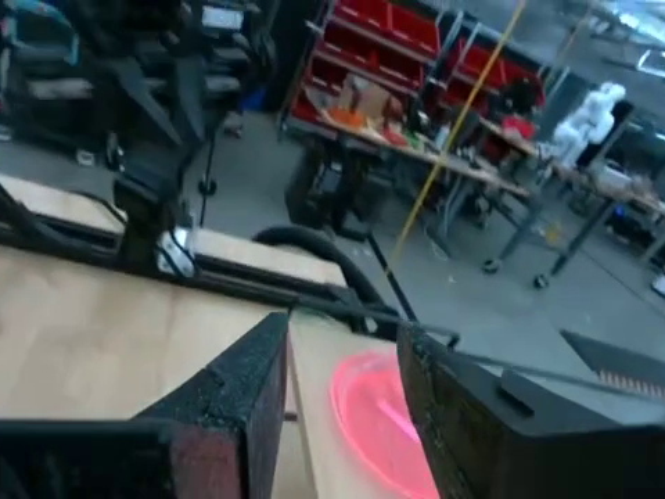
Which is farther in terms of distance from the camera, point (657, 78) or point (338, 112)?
point (657, 78)

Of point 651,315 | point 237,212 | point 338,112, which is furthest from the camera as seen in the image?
point 651,315

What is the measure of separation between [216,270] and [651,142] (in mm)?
5434

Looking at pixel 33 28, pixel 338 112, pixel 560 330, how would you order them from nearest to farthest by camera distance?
pixel 33 28
pixel 338 112
pixel 560 330

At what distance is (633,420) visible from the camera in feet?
8.681

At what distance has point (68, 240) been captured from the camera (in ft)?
1.886

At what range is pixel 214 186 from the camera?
2.769m

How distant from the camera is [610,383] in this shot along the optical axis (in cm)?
291.0

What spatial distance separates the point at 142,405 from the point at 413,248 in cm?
303.7

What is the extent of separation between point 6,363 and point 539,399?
0.515 meters

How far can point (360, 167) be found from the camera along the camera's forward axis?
286.1cm

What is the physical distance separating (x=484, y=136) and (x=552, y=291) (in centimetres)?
141.1

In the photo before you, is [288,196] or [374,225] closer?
[288,196]

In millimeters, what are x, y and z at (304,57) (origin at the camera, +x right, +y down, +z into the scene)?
(-230, -1510, 3482)

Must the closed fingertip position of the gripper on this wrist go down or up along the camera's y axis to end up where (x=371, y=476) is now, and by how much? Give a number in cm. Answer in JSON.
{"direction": "down", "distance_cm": 15.1}

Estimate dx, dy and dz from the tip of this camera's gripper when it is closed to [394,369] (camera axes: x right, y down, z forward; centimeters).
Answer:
(5.9, 9.9, 33.2)

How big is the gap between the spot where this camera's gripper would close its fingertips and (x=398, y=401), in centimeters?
32.8

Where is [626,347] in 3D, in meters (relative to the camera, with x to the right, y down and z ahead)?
(2.194, 0.732, 3.508)

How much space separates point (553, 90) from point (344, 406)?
5.006 m

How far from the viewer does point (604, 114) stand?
3.036m

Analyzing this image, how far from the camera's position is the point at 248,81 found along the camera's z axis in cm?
41.0

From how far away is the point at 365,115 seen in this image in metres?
3.054

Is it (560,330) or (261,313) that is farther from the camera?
(560,330)

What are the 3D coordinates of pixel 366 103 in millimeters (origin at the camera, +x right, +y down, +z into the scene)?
(221, -982, 3015)

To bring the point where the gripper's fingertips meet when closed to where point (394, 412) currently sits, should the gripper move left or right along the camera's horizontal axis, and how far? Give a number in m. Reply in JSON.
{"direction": "right", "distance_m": 0.053}

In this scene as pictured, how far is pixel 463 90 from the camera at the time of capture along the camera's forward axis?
3802 mm

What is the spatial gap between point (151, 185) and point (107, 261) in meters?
0.130
